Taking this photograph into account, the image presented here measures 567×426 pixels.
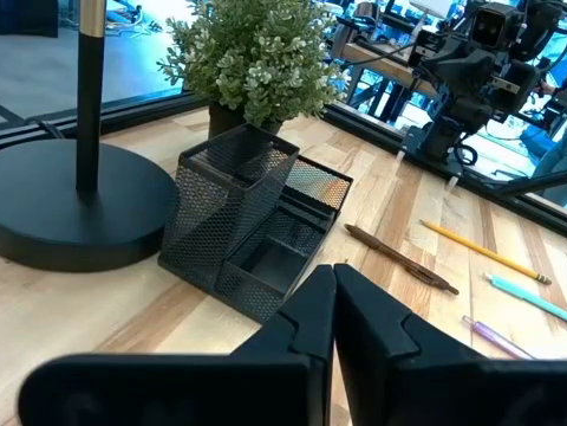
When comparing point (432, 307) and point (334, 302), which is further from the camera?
point (432, 307)

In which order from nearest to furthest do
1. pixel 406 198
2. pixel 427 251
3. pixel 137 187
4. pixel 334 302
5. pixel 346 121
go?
pixel 334 302 < pixel 137 187 < pixel 427 251 < pixel 406 198 < pixel 346 121

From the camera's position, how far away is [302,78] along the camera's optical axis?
37.3 cm

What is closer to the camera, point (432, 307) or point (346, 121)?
point (432, 307)

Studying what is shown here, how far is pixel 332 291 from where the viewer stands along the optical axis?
0.280ft

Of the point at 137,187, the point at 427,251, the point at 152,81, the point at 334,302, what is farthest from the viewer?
the point at 152,81

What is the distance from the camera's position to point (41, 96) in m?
2.28

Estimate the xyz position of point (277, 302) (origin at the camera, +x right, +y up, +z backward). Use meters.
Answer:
(-0.005, -0.069, -0.294)

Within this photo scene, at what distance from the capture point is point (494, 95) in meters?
0.52

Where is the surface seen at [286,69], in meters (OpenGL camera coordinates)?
(0.003, 0.138, -0.369)

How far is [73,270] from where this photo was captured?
0.28 meters

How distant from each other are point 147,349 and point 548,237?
679 mm

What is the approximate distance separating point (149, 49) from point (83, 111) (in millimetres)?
3760

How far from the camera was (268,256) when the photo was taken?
35.4cm

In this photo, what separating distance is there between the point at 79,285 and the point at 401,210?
0.41 metres

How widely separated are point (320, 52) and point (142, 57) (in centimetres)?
342.7

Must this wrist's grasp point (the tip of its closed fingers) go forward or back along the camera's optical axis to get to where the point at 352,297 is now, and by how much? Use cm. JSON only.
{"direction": "back", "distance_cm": 2.7}

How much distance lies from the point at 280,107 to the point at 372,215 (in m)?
0.20

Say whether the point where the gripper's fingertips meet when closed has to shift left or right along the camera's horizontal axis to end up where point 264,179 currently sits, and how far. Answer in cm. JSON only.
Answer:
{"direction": "left", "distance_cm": 2.8}

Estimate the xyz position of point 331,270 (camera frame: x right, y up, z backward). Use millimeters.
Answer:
(13, -15, -100)

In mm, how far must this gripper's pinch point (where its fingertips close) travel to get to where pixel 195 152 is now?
190

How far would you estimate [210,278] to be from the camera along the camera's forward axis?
295mm

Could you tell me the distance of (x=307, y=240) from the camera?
0.37m

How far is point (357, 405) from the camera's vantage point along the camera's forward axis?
0.262 feet

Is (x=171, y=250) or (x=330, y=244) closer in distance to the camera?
(x=171, y=250)

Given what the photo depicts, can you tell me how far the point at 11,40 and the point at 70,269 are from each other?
330.7 cm

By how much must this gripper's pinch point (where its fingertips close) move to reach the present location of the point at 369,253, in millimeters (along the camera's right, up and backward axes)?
(80, -25, -312)
